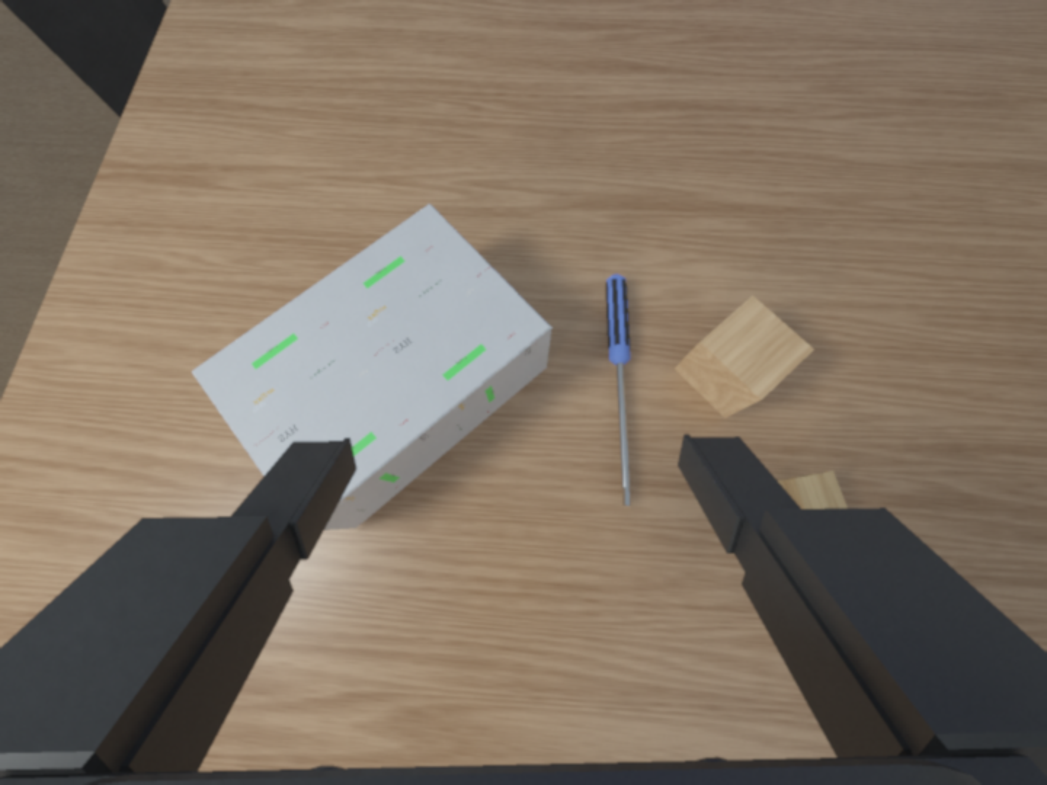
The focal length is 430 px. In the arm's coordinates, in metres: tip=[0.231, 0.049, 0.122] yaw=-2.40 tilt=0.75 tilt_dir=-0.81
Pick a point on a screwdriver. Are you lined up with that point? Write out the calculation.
Screwdriver: at (620, 359)
Spot straight below the gripper: (523, 485)
Error right in the picture ≈ 0.059 m
Error up in the picture ≈ 0.072 m
Picture right, in the arm's axes = (cos(yaw), sin(yaw)) = (cos(-2.40), sin(-2.40)) = (-0.737, -0.675)
Picture up, in the arm's axes = (-sin(yaw), cos(yaw)) = (0.675, -0.737)
Move = error right × picture right + error up × picture up = 0.059 × (-0.737, -0.675) + 0.072 × (0.675, -0.737) = (0.005, -0.093) m
New position = tip + move = (0.231, 0.049) + (0.005, -0.093) = (0.236, -0.044) m
Distance to move = √(0.005² + (-0.093)²) = 0.093 m
Lined up (within 0.02 m)? 0.093 ≥ 0.02, so no
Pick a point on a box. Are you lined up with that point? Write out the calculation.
Box: at (383, 361)
Spot straight below the gripper: (523, 485)
Error right in the picture ≈ -0.065 m
Error up in the picture ≈ 0.055 m
Picture right, in the arm's axes = (cos(yaw), sin(yaw)) = (cos(-2.40), sin(-2.40)) = (-0.737, -0.675)
Picture up, in the arm's axes = (-sin(yaw), cos(yaw)) = (0.675, -0.737)
Move = error right × picture right + error up × picture up = -0.065 × (-0.737, -0.675) + 0.055 × (0.675, -0.737) = (0.085, 0.003) m
New position = tip + move = (0.231, 0.049) + (0.085, 0.003) = (0.316, 0.052) m
Distance to move = √(0.085² + 0.003²) = 0.085 m
Lined up (within 0.02 m)? 0.085 ≥ 0.02, so no
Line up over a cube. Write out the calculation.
Cube: at (815, 490)
Spot straight below the gripper: (523, 485)
Error right in the picture ≈ 0.152 m
Error up in the picture ≈ -0.006 m
Picture right, in the arm's axes = (cos(yaw), sin(yaw)) = (cos(-2.40), sin(-2.40)) = (-0.737, -0.675)
Picture up, in the arm's axes = (-sin(yaw), cos(yaw)) = (0.675, -0.737)
Move = error right × picture right + error up × picture up = 0.152 × (-0.737, -0.675) + (-0.006) × (0.675, -0.737) = (-0.116, -0.098) m
New position = tip + move = (0.231, 0.049) + (-0.116, -0.098) = (0.115, -0.049) m
Distance to move = √((-0.116)² + (-0.098)²) = 0.152 m
Already lined up (within 0.02 m)? 0.152 ≥ 0.02, so no
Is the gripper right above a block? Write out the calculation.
Block: at (743, 358)
Spot straight below the gripper: (523, 485)
Error right in the picture ≈ 0.116 m
Error up in the picture ≈ 0.060 m
Picture right, in the arm's axes = (cos(yaw), sin(yaw)) = (cos(-2.40), sin(-2.40)) = (-0.737, -0.675)
Picture up, in the arm's axes = (-sin(yaw), cos(yaw)) = (0.675, -0.737)
Move = error right × picture right + error up × picture up = 0.116 × (-0.737, -0.675) + 0.060 × (0.675, -0.737) = (-0.045, -0.123) m
New position = tip + move = (0.231, 0.049) + (-0.045, -0.123) = (0.186, -0.074) m
Distance to move = √((-0.045)² + (-0.123)²) = 0.131 m
Lined up (within 0.02 m)? 0.131 ≥ 0.02, so no
